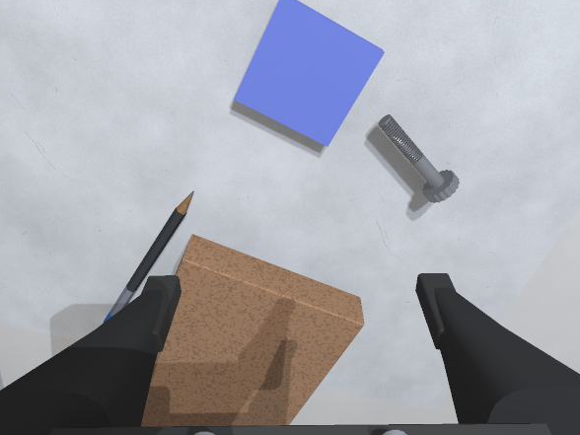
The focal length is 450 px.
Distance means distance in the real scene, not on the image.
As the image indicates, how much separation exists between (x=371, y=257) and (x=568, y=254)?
0.120 meters

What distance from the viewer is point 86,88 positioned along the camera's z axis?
22.6 centimetres

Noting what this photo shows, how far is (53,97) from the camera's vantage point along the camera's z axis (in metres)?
0.229

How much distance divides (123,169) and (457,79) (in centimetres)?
18.2

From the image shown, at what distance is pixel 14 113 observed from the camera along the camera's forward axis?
9.23 inches

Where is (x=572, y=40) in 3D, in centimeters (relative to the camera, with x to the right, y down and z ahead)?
(13.3, -8.3, 20.7)

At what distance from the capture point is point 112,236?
0.274 m

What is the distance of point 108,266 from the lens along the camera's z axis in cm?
28.6

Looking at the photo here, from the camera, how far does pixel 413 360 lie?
0.323 metres

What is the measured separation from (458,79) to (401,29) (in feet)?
0.125

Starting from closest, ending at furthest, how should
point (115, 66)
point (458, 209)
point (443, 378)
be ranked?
point (115, 66), point (458, 209), point (443, 378)

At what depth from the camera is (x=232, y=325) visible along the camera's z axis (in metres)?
0.274

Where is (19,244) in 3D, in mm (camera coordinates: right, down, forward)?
(-165, 16, 279)

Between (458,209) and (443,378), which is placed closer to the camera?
(458,209)

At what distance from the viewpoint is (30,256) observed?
284mm

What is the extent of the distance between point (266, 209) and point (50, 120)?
123mm
